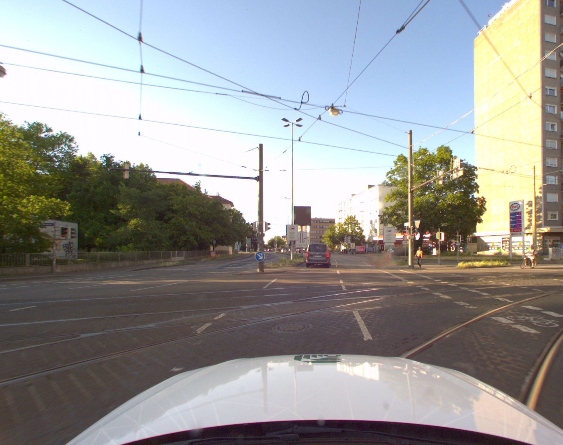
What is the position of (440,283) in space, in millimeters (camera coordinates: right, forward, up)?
(7115, 11899, -2669)

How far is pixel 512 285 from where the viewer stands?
10655 millimetres

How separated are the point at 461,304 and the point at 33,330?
386 inches

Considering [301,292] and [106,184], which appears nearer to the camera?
[301,292]

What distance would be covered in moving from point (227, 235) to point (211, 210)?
16.8 ft

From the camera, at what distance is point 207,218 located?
45655 mm

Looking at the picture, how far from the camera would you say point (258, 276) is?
16.2 m

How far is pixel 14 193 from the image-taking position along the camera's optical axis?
68.6 feet

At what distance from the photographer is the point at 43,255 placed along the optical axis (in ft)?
71.7

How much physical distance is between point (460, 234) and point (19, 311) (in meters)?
38.6

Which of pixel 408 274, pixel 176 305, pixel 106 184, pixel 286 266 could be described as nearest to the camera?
pixel 176 305

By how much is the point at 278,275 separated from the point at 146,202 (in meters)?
23.7

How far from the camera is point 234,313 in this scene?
701cm

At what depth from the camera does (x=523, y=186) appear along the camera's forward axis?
142ft

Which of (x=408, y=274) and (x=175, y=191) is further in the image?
(x=175, y=191)

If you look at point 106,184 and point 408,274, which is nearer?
point 408,274

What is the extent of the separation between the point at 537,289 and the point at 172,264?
99.4ft

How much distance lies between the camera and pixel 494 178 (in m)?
48.7

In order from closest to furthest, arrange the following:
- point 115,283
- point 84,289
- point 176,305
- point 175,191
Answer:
1. point 176,305
2. point 84,289
3. point 115,283
4. point 175,191

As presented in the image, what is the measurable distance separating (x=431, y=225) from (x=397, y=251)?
1291 centimetres

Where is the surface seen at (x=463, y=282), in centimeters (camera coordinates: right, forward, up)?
(822, 1192, -268)

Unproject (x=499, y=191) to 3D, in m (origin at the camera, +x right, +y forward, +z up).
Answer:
(38.94, 47.55, 5.43)

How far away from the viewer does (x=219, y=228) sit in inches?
1848
